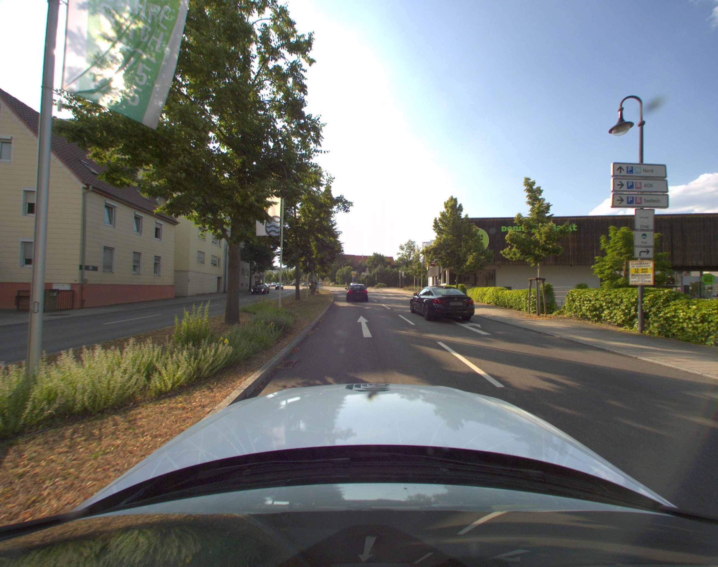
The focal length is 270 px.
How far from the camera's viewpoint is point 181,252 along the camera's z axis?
89.3 feet

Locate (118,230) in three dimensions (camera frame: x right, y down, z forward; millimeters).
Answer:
(-16385, -3377, 17957)

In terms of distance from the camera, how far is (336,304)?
19.2m

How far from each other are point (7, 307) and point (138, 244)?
283 inches

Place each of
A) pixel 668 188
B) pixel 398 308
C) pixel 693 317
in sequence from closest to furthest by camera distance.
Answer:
1. pixel 693 317
2. pixel 668 188
3. pixel 398 308

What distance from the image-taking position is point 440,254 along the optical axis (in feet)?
79.7

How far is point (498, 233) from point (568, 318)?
74.9 feet

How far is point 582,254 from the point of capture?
29542mm

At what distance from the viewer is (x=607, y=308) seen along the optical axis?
8.72m

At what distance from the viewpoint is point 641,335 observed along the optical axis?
7194 millimetres

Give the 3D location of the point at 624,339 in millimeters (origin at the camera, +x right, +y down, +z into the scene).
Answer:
(6691, 1451, 6894)

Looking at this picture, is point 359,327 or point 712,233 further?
point 712,233

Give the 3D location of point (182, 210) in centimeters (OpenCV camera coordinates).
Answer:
(-378, -147, 559)

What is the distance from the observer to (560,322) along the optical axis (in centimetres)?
972

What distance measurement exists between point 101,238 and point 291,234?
37.1 feet

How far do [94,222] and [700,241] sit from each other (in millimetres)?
52492

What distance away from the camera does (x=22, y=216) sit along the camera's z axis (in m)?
14.8

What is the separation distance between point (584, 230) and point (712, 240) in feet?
39.5

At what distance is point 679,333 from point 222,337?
35.0ft

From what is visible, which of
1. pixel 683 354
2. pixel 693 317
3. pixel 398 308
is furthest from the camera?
pixel 398 308

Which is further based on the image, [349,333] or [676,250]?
[676,250]

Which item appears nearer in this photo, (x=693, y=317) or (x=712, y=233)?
(x=693, y=317)

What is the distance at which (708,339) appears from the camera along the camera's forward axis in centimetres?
611
